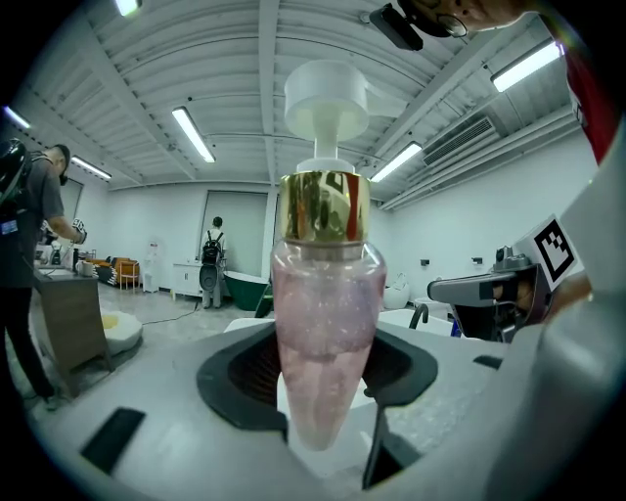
<question>Which one is closer up, the surface at (383, 168) or the surface at (231, 237)? Answer in a sentence.</question>
<answer>Of the surface at (231, 237) and the surface at (383, 168), the one nearer the lens is the surface at (383, 168).</answer>
<question>Let me know the depth of the surface at (186, 217). (Unit: cm) Answer in a sentence.</question>
<answer>Relative to the camera, the surface at (186, 217) sits at a depth of 284 cm.</answer>
<question>From the camera, how far is the surface at (405, 253), in cm? Answer in a sentence.</question>
<answer>In this image, the depth of the surface at (405, 253) is roughly 358 cm.</answer>
<question>How far is it from the surface at (194, 288) over to the surface at (405, 253), in cm? Answer in a sentence.</question>
<answer>The surface at (194, 288) and the surface at (405, 253) are 497 cm apart.</answer>
<question>The surface at (390, 183): less than 190 cm from camera?</question>
<answer>No.</answer>
<question>Looking at this photo, would you say the surface at (194, 288) is nearer to the camera than the surface at (379, 190)?</question>
<answer>Yes.</answer>
